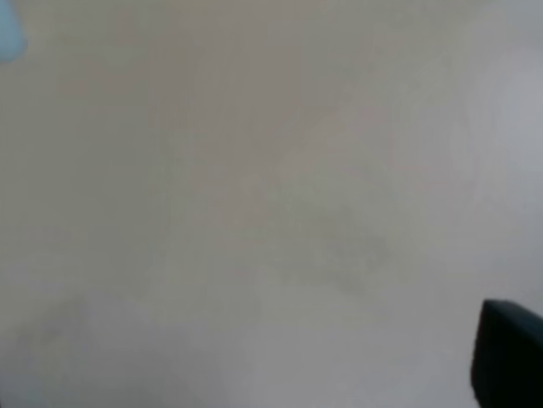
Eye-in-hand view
what's the real distance the surface at (310, 212) to the surface at (245, 149) Answer: ~3.4 inches
Find the distance between the surface at (228, 225) and the camera. Answer: ~17.6 inches
How far into the scene is the surface at (402, 327), counting from the camera? Answer: ~15.5 inches
In this image, which is closer: the surface at (245, 149) or the surface at (373, 402)? Answer: the surface at (373, 402)
